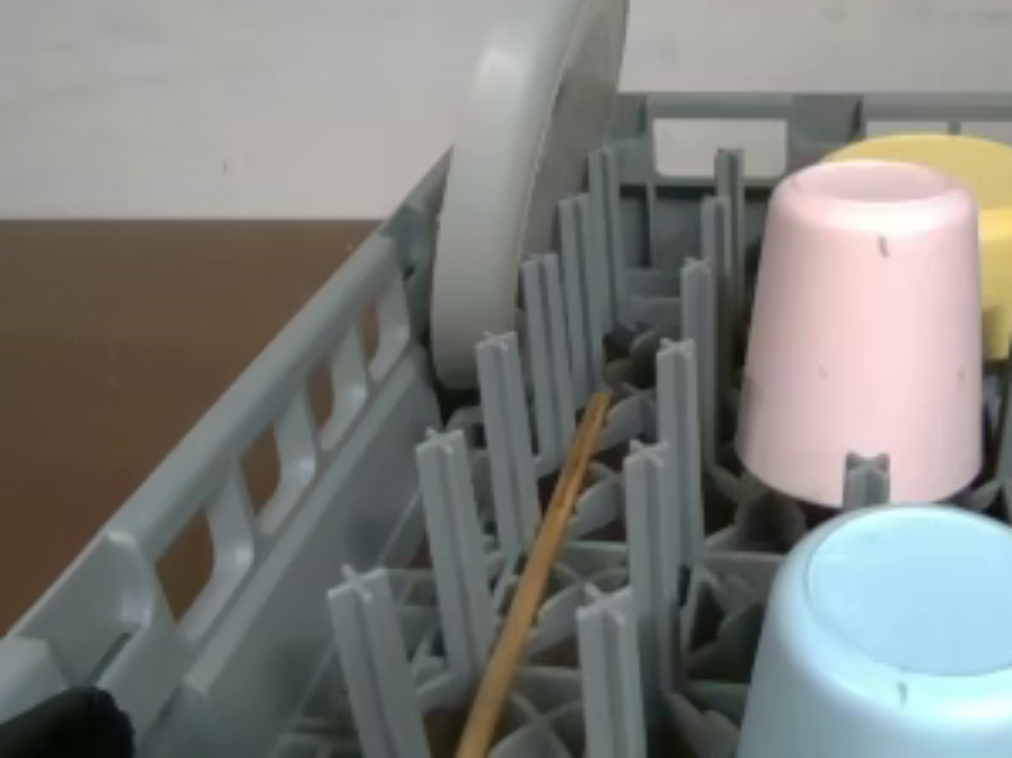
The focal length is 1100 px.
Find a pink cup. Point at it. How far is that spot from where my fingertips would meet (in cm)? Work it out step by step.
Where the fingertips would meet: pixel (644, 753), depth ~ 9.5 cm
Pink cup: pixel (864, 340), depth ~ 29.6 cm
Ahead = object depth - fingertip depth = 29.6 - 9.5 = 20.1 cm
Right of the fingertips ~ 5.9 cm
Down from the fingertips ~ -3.7 cm
Straight-line distance = sqrt(ahead**2 + right**2 + down**2) = sqrt(20.1**2 + 5.9**2 + (-3.7)**2) = 21.3 cm
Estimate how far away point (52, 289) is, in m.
0.591
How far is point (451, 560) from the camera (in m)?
0.292
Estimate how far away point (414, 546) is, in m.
0.365
